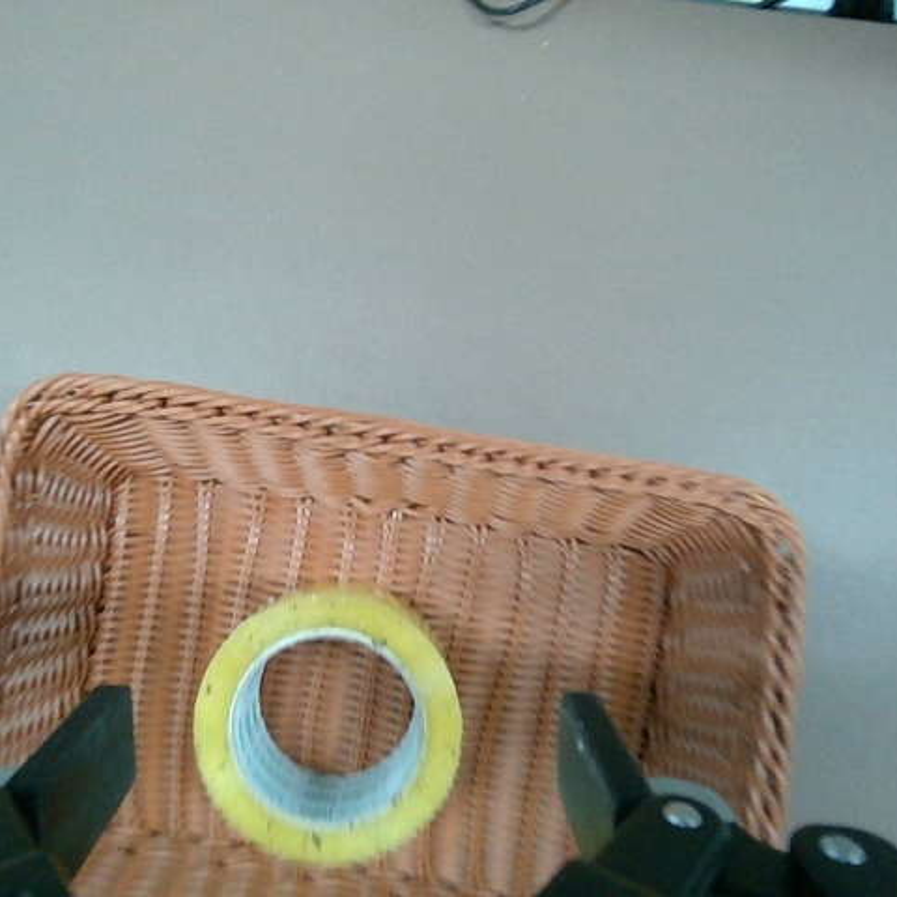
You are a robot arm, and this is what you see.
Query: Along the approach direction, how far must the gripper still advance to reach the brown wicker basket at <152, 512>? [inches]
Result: About 7.6 inches along the axis.
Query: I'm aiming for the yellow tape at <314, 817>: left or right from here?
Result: left
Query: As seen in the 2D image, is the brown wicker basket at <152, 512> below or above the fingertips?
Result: The brown wicker basket at <152, 512> appears above the fingertips in the 2D image.
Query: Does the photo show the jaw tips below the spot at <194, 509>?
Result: Yes.
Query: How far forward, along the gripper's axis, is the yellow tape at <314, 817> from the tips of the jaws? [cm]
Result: Still 13.1 centimetres.
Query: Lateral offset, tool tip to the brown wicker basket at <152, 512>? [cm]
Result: Just about 10.8 centimetres to the left.
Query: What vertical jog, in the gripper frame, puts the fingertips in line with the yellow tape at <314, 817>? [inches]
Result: Shift 4.0 inches down.
